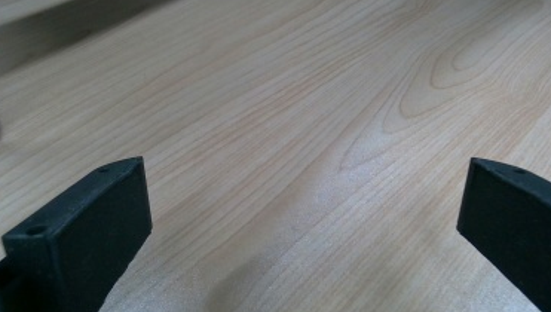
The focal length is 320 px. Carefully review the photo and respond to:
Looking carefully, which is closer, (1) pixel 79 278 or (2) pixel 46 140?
(1) pixel 79 278

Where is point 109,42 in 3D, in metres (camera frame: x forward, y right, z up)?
(0.279, -0.147, 0.100)

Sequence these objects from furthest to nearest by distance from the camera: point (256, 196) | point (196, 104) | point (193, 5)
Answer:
point (193, 5) > point (196, 104) > point (256, 196)

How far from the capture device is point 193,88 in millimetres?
234

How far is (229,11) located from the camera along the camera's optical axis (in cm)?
30.0

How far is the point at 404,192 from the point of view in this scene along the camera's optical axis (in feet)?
0.563

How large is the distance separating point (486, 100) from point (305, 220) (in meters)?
0.148

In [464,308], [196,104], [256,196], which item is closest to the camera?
[464,308]

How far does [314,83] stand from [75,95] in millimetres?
176

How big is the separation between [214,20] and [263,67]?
0.087 m

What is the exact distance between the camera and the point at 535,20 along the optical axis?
0.264 metres

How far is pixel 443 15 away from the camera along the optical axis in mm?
276

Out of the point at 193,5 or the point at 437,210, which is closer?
the point at 437,210

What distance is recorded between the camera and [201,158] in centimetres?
19.3

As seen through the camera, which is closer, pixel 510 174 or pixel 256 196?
pixel 510 174

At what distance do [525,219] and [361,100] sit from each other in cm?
15.3

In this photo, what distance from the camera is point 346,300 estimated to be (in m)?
0.140

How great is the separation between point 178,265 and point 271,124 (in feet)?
0.329

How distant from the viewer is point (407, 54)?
0.245 metres

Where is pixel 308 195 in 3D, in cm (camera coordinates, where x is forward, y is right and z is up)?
(17.3, 1.7, -2.1)

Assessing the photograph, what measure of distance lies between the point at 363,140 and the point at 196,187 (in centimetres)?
10.2

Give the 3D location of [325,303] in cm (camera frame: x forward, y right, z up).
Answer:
(13.9, 2.2, -6.3)

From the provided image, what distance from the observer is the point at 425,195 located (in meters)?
0.170
